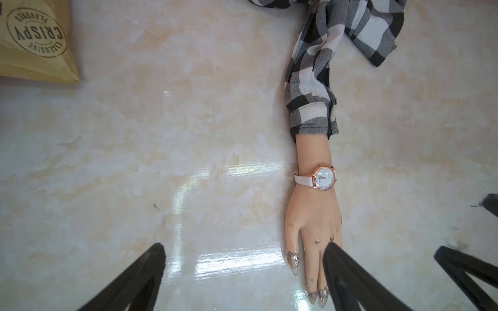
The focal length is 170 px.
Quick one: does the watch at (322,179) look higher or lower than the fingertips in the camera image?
higher
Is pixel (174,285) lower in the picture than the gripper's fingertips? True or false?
true
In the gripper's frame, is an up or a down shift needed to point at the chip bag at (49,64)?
up
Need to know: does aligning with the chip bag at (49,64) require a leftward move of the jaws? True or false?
true
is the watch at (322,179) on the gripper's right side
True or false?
true
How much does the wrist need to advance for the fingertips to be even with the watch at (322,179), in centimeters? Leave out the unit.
12.2
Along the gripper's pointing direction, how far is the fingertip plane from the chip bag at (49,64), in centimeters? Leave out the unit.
16.5
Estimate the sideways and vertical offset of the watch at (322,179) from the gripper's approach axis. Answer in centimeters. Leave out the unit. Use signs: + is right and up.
[9.6, -4.1]
